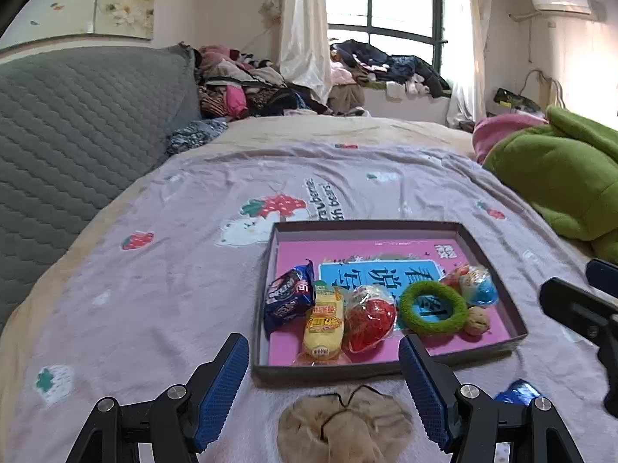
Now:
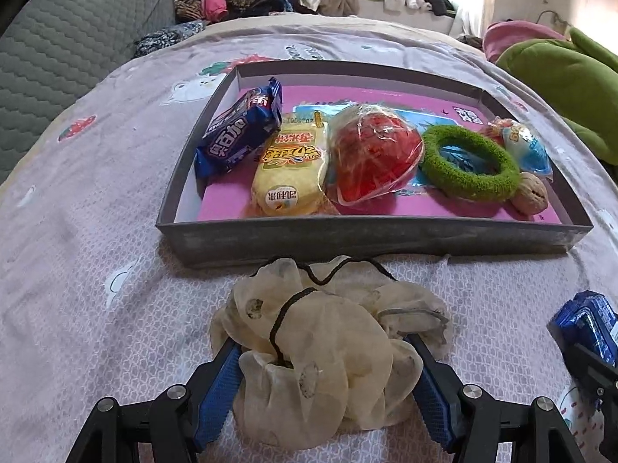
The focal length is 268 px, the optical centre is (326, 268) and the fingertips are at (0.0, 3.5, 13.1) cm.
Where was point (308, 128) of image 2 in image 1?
[332, 301]
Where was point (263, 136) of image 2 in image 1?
[306, 308]
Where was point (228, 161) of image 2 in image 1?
[284, 319]
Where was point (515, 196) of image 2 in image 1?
[464, 327]
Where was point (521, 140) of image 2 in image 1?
[472, 284]
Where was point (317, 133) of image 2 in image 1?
[337, 305]
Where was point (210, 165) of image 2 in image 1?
[273, 321]
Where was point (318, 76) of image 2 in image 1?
[334, 233]
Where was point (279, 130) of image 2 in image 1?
[315, 303]
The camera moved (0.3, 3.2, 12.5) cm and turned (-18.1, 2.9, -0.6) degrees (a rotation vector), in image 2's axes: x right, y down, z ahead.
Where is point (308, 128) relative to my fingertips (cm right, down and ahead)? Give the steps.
Match in image 1: (332, 301)
Lens distortion: too large to triangulate
Estimated depth ≈ 14.9 cm
Right of the camera ≈ -1.1 cm
Down from the camera ≈ -8.6 cm
From the fingertips = (right, down, depth) − fingertips = (-1.1, -8.6, 14.9) − (0.0, 3.5, 13.1) = (-1.1, -12.1, 1.8) cm
Is that point where the fingertips would close? no
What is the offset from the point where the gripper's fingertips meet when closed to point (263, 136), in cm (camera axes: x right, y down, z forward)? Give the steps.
Match in image 1: (306, 308)
Lens distortion: too large to triangulate
Estimated depth ≈ 14.0 cm
Right of the camera ≈ -3.7 cm
Down from the camera ≈ -7.7 cm
From the fingertips = (right, down, depth) − fingertips = (-3.7, -7.7, 14.0) − (0.0, 3.5, 13.1) = (-3.7, -11.2, 0.9) cm
Is that point where the fingertips would close? no
